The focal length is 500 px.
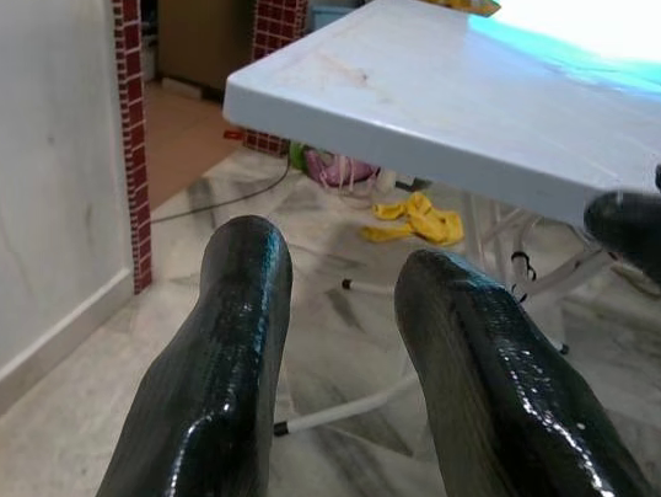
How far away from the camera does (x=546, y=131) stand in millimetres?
528

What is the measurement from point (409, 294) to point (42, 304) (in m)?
1.012

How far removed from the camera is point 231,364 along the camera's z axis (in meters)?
0.061

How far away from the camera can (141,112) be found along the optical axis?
995 millimetres

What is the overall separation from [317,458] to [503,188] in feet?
2.299

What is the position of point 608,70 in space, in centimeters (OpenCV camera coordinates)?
(47.1, -30.2, 84.7)

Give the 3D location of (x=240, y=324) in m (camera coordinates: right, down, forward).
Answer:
(-0.012, 0.010, 0.068)

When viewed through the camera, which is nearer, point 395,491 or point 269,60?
point 269,60

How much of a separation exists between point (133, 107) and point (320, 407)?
28.35 inches

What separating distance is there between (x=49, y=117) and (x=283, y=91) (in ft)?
1.798

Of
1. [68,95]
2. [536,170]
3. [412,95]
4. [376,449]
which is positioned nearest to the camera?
[536,170]

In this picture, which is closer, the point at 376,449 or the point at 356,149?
the point at 356,149

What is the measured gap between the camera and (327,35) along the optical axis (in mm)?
698

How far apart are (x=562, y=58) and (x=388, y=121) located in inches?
21.92

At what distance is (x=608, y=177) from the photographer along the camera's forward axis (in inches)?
17.83

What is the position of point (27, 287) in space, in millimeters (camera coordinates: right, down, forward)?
(-554, 71, 885)

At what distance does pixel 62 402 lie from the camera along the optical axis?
3.101ft

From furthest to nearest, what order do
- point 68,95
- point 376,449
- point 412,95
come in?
point 376,449, point 68,95, point 412,95

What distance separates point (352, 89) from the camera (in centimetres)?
53.0

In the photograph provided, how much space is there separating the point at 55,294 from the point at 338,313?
0.657 meters

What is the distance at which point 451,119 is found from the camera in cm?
50.5

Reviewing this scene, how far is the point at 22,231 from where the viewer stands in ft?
2.747

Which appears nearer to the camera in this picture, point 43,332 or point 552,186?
point 552,186
